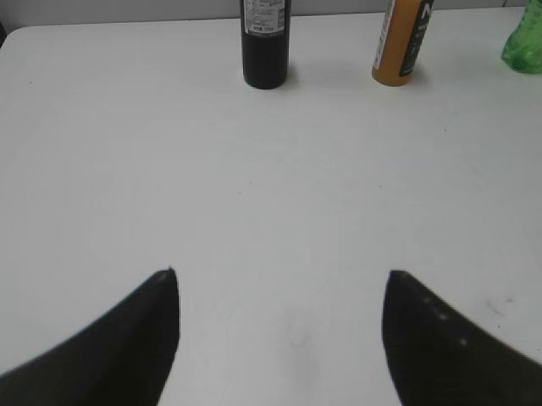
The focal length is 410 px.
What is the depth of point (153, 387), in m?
0.100
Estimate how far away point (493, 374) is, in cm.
7.0
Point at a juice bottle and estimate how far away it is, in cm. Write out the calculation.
Location: (406, 43)
Opposite edges: (381, 33), (420, 46)
Apparent size = sqrt((420 - 381)^2 + (46 - 33)^2) = 41 px
Physical size: about 5.2 cm
Depth = focal length * physical size / apparent size = 410 * 5.2 / 41 = 52.0 cm
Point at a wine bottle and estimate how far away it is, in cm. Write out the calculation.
Location: (265, 43)
Opposite edges: (241, 44), (289, 44)
Apparent size = 289 - 241 = 48 px
Physical size: about 6.0 cm
Depth = focal length * physical size / apparent size = 410 * 6.0 / 48 = 51.2 cm
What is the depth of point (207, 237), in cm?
40.9
